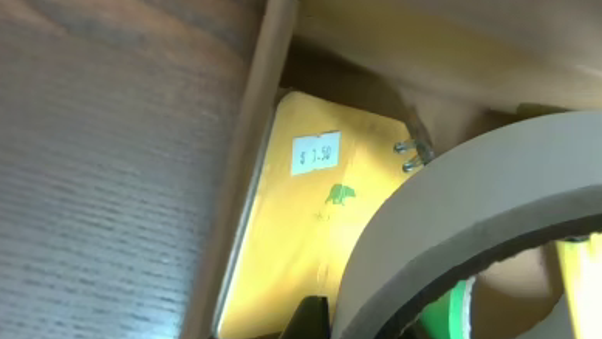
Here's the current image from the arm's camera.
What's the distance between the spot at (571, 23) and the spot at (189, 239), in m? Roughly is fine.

~0.18m.

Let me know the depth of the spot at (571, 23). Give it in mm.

~203mm.

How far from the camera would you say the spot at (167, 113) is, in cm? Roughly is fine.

~19cm.

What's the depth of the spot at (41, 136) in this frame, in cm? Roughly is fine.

~19cm.

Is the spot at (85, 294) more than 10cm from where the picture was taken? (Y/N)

Y.

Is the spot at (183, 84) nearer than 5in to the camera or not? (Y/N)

N.

